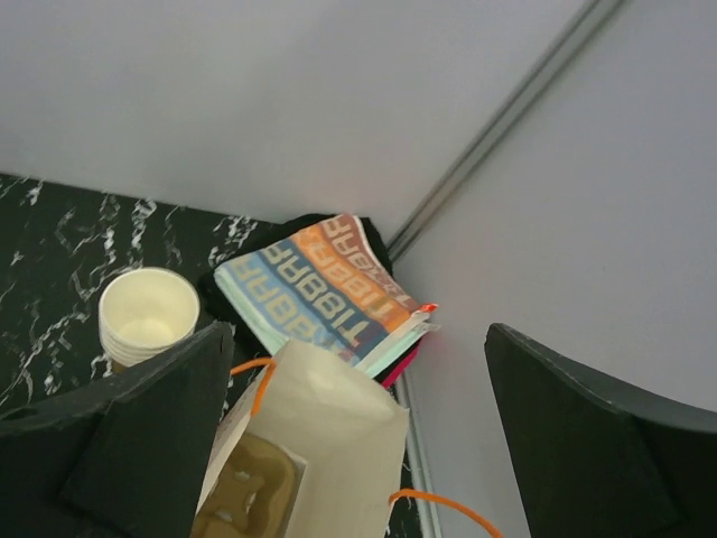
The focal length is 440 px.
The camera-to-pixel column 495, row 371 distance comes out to 5.5 inches.
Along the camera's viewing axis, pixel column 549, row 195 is 20.9 inches out.
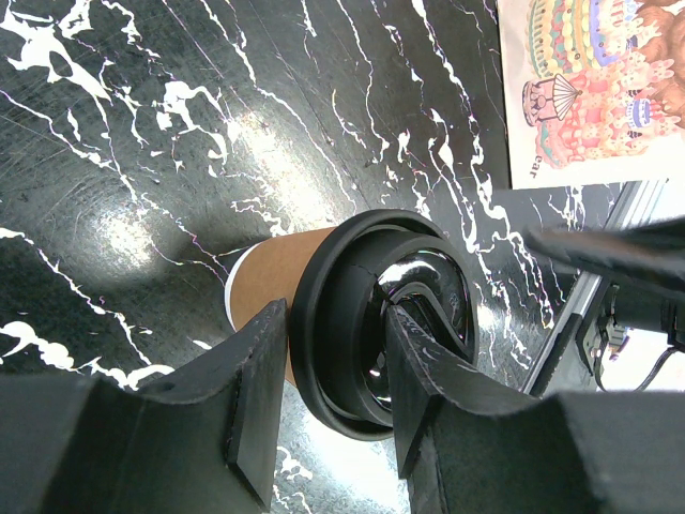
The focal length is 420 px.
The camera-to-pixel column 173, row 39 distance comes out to 7.4 inches.
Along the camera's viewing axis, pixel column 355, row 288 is 5.3 inches out.
